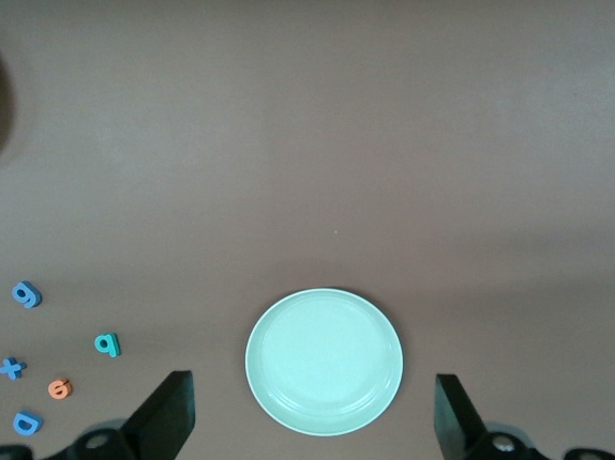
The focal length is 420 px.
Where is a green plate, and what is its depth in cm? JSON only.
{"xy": [323, 362], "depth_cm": 54.3}
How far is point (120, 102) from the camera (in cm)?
50.2
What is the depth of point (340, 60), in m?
0.491
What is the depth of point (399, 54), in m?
0.488
